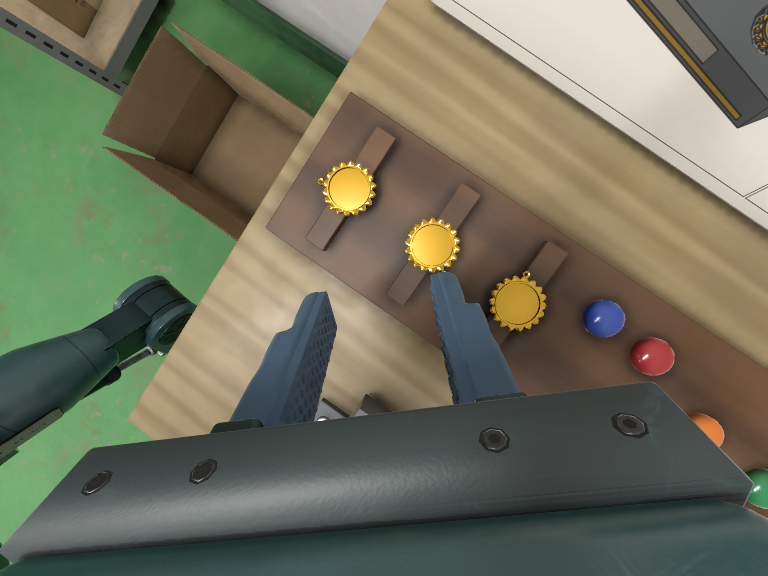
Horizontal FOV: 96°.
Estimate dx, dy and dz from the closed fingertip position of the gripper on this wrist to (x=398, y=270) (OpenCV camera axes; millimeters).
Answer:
(10, -17, 62)

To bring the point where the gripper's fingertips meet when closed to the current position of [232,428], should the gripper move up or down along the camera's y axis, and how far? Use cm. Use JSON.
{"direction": "down", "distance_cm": 2.7}

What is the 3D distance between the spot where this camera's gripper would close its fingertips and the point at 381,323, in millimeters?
75

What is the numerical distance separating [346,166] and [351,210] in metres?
0.026

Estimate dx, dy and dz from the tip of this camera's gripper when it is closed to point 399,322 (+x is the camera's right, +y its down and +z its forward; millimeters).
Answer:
(11, 16, 72)

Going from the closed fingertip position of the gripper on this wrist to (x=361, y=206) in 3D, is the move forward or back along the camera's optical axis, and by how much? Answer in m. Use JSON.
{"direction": "forward", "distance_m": 0.051}

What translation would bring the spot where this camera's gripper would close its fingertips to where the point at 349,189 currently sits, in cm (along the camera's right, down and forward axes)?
(-2.0, -6.5, 5.2)

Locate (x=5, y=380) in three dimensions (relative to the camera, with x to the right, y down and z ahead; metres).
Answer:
(-0.491, 0.120, 0.446)

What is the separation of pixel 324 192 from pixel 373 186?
0.030 m

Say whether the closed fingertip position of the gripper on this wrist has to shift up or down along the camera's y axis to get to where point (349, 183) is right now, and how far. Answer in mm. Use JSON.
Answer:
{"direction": "up", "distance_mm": 68}

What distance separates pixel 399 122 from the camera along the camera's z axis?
0.216 m

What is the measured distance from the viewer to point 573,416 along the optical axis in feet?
0.186

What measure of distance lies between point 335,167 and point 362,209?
30mm

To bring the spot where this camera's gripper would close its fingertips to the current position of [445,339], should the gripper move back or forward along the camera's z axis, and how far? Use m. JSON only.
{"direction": "back", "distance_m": 0.048}

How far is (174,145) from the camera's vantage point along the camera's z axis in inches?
36.93

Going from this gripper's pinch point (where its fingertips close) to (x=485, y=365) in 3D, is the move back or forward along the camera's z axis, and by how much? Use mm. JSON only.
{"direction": "back", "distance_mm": 64}

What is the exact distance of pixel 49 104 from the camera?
3.586 feet

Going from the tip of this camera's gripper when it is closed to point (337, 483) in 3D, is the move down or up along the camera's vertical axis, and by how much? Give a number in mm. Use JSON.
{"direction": "down", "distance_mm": 24}

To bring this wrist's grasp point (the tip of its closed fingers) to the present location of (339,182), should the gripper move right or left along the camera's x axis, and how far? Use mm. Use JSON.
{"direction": "left", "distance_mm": 26}

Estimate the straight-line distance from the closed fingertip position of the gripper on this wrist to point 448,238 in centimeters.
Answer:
7.1
